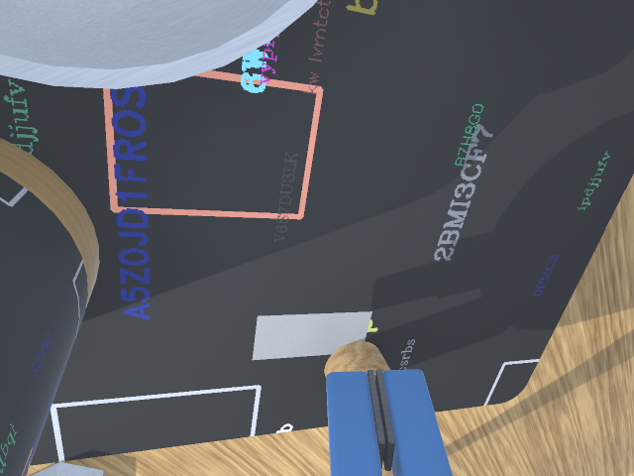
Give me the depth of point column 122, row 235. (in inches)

Approx. 4.2 inches.

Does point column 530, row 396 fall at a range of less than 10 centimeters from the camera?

No.

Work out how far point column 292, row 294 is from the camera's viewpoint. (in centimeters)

Approx. 13.1 centimeters.

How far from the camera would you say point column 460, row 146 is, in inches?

Approx. 4.8 inches.

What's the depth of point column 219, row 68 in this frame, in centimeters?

Approx. 9.6 centimeters.

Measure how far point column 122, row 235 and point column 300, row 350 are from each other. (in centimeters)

Approx. 7.1 centimeters.

